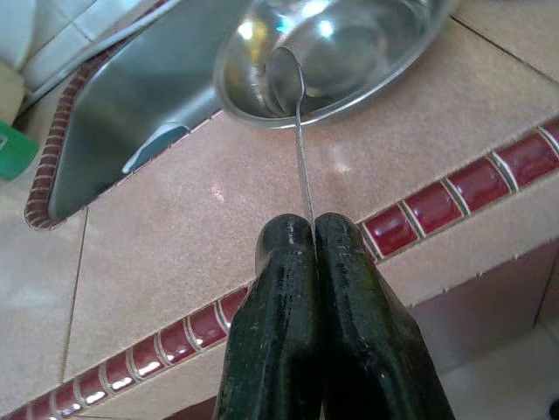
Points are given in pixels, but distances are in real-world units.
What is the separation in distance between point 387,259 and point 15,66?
26.52 inches

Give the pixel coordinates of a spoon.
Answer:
(293, 97)

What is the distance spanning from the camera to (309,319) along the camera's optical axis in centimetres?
6.1

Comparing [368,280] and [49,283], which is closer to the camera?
[368,280]

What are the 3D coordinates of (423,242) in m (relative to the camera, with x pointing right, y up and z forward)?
(0.061, -0.015, 0.152)

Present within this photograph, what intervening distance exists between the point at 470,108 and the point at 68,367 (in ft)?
0.84

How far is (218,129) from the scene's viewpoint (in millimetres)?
245

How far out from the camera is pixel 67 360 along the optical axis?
209 mm

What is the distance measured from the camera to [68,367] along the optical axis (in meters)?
0.21

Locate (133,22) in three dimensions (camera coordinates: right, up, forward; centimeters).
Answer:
(-21.4, 26.9, 50.3)

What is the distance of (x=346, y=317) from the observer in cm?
6.1

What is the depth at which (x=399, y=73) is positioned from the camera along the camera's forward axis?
15.6 centimetres

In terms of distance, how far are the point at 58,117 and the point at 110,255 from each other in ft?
1.07

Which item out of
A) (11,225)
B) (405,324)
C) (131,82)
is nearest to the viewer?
(405,324)

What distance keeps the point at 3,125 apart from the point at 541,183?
51.7 cm

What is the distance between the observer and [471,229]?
0.502ft

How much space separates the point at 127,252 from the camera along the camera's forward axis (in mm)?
232

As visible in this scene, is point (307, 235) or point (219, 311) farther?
point (219, 311)
